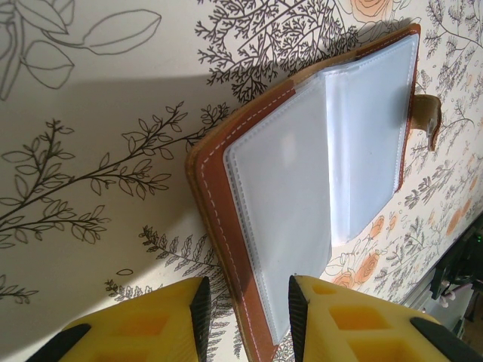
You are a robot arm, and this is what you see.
finger-to-brown cover at (205, 167) gap: 4 centimetres
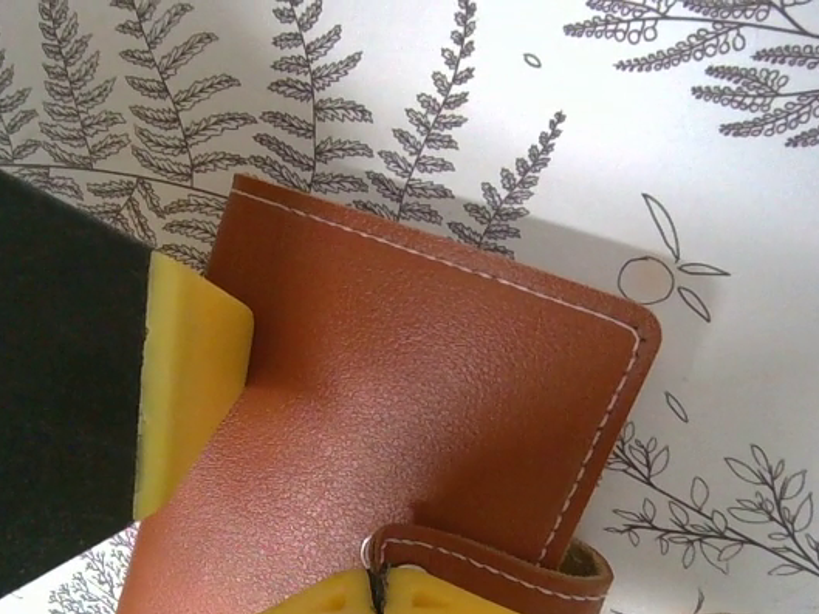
finger-to-card holder at (443, 387) gap: 3 centimetres
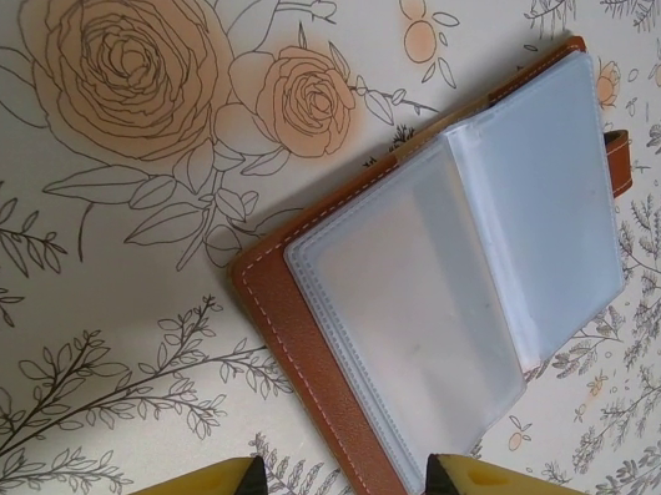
finger-to-leather at (265, 286) gap: 5 centimetres
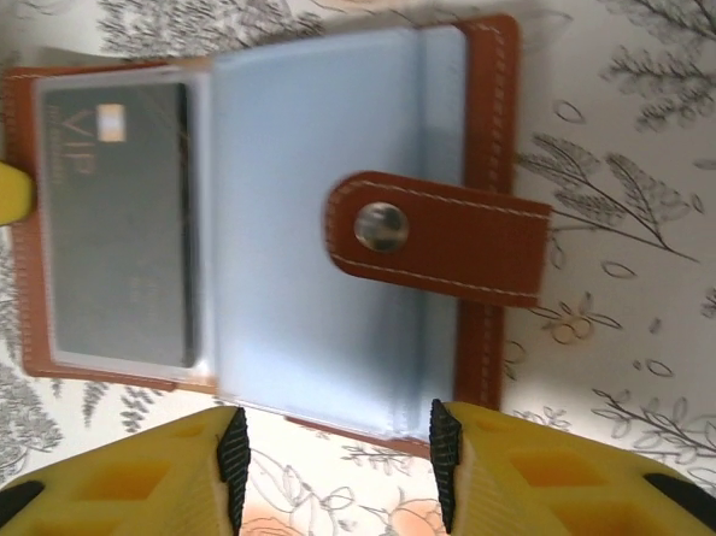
finger-to-brown card holder at (473, 247) gap: 5 centimetres
